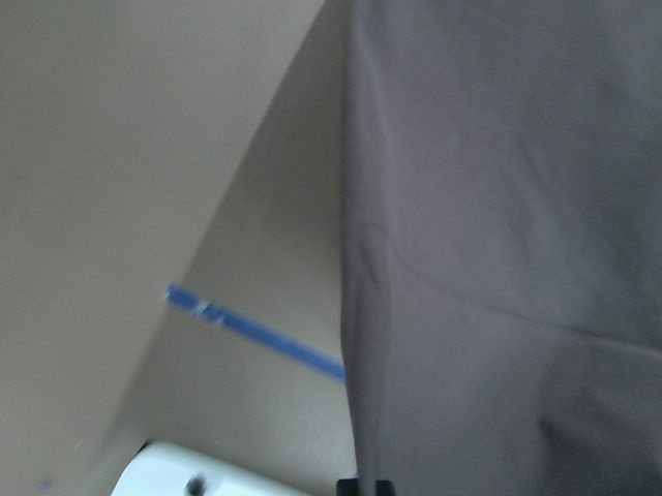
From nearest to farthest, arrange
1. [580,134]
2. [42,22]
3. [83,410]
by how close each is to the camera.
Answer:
[42,22], [83,410], [580,134]

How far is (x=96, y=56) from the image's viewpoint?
0.254m

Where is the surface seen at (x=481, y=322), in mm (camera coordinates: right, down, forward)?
(91, 44, 293)

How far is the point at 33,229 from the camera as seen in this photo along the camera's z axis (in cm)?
25.7

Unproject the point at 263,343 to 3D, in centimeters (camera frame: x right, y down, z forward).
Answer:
(-4.0, 5.5, 28.4)

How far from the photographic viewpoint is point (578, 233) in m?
0.307

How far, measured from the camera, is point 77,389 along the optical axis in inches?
10.58

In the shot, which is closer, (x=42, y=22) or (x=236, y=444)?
(x=42, y=22)

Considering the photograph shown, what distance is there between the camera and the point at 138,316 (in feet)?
0.888

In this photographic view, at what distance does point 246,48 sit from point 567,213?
0.220 meters

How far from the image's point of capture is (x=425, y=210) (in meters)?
0.291

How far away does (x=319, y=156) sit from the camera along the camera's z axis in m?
0.281

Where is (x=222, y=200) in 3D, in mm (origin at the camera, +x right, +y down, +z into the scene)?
(-62, -28, 273)

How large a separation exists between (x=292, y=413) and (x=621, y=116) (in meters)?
0.279

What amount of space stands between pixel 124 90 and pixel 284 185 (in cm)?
9.9

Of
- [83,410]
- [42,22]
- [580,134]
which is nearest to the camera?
[42,22]

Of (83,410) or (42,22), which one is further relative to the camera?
(83,410)

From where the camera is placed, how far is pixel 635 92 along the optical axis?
30.6 centimetres

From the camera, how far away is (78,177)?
0.258 m

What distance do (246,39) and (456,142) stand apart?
136mm

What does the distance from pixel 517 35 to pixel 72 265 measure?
29.3cm

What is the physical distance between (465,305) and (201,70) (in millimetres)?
204

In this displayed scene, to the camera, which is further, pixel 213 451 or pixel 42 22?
pixel 213 451
